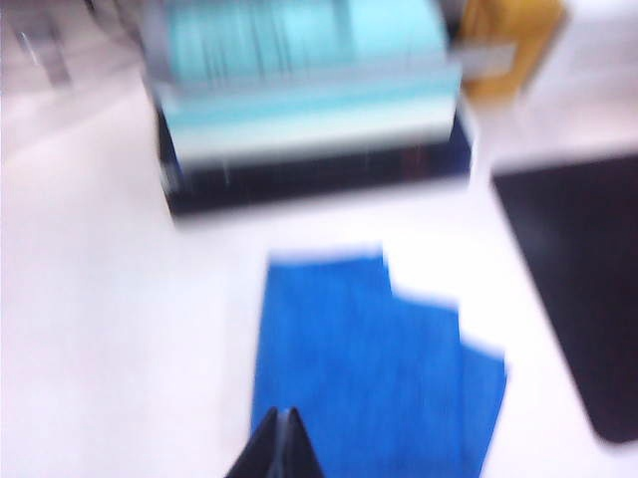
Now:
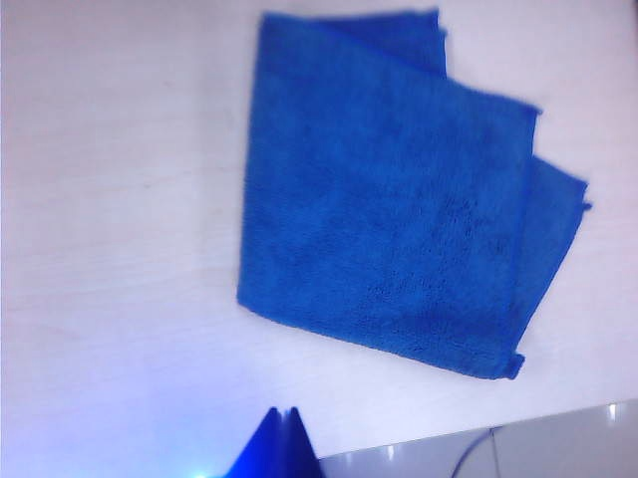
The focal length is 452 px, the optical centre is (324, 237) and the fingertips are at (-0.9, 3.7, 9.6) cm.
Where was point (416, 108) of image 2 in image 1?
[374, 314]
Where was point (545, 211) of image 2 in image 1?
[477, 381]
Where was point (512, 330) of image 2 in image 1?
[469, 470]
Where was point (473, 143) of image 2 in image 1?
[415, 336]
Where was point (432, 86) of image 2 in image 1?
[382, 300]
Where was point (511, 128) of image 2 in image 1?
[441, 326]
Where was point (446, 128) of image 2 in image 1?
[395, 327]
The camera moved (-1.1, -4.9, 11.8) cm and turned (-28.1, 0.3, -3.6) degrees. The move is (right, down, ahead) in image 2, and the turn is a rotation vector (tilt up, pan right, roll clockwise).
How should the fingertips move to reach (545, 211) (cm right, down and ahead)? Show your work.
Same point in image 1: (477, 381)
Lens distortion: small
Corrected for the turn = (477, 381) rotated by (28.1, -0.3, 3.6) degrees = (467, 163)
Disparity in x = 467 - 545 = -78 px
Pixels from centre = 467 - 324 = 143 px
Depth = (focal length * move right - pixels from centre * move ahead) / disparity = (452 * (-1.1) - 143 * 11.8) / (-78) = (-497.2 - 1687.4) / (-78) = -2184.6 / (-78) = 28.0 cm
Right of the camera = (x - centre x) * depth / focal length = (545 - 324) * 28.0 / 452 = 13.7 cm
Down from the camera = (y - centre y) * depth / focal length = (211 - 237) * 28.0 / 452 = -1.6 cm
From the fingertips = (right, down, depth) - fingertips = (13.7, -1.6, 28.0) - (-0.9, 3.7, 9.6) = (14.6, -5.3, 18.4) cm
Would closing now pinch that exact spot? no
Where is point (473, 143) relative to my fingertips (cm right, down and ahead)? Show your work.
Same point in image 1: (415, 336)
Lens distortion: small
Corrected for the turn = (415, 336) rotated by (28.1, -0.3, 3.6) degrees = (414, 115)
Disparity in x = 414 - 473 = -59 px
Pixels from centre = 414 - 324 = 90 px
Depth = (focal length * move right - pixels from centre * move ahead) / disparity = (452 * (-1.1) - 90 * 11.8) / (-59) = (-497.2 - 1062) / (-59) = -1559.2 / (-59) = 26.4 cm
Right of the camera = (x - centre x) * depth / focal length = (473 - 324) * 26.4 / 452 = 8.7 cm
Down from the camera = (y - centre y) * depth / focal length = (143 - 237) * 26.4 / 452 = -5.5 cm
From the fingertips = (right, down, depth) - fingertips = (8.7, -5.5, 26.4) - (-0.9, 3.7, 9.6) = (9.6, -9.2, 16.8) cm
Would closing now pinch that exact spot? no
